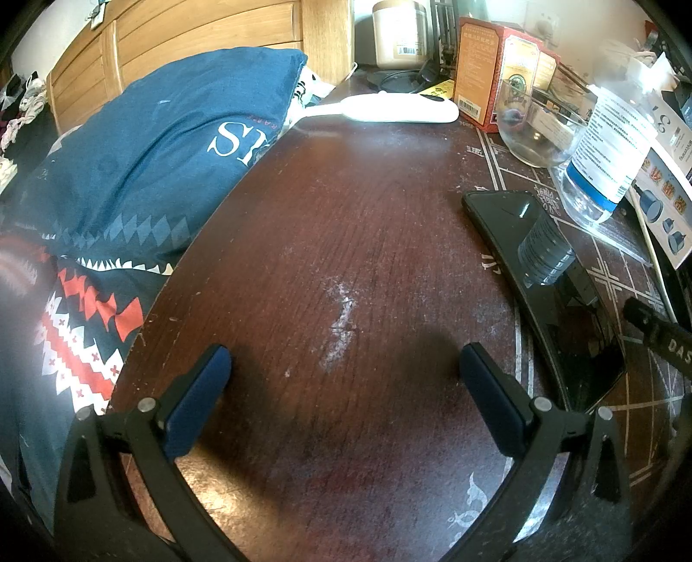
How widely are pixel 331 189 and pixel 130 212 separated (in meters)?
0.20

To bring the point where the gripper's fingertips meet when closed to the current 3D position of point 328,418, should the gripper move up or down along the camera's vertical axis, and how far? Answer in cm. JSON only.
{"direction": "down", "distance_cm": 3.0}

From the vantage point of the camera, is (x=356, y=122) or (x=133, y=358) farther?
(x=356, y=122)

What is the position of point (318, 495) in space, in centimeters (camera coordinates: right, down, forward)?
(-1.1, 9.7, 9.0)

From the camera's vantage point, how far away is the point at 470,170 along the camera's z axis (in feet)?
0.79

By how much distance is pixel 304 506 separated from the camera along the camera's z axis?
8.6cm

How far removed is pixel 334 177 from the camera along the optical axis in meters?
0.21

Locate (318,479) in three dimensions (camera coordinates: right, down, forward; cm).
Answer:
(-1.0, 9.0, 9.5)

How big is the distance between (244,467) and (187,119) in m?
0.29

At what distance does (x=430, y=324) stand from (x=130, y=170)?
28.8cm

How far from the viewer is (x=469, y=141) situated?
291 mm

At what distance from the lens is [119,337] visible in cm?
16.9

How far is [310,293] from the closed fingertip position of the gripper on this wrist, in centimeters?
3.7

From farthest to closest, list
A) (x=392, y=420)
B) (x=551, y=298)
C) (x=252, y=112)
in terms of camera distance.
(x=252, y=112), (x=551, y=298), (x=392, y=420)

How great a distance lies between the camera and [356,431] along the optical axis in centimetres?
10.9

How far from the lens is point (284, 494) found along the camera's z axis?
8.9 cm

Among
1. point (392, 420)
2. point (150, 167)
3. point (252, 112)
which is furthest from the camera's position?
point (252, 112)

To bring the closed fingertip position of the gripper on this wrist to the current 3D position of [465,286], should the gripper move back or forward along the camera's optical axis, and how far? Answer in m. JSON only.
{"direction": "forward", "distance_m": 0.026}

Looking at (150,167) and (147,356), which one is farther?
(150,167)

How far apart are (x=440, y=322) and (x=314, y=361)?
7.2 centimetres

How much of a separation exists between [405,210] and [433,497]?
187 mm

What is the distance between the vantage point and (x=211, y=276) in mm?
154

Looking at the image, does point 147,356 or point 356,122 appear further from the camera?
point 356,122

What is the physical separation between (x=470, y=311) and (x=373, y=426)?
0.288 ft

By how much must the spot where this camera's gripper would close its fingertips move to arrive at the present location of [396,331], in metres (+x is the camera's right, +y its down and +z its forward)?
(0.030, -0.007, 0.008)

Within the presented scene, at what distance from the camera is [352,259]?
6.49 inches

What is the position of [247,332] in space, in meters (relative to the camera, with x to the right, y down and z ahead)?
(-0.051, 0.029, 0.135)
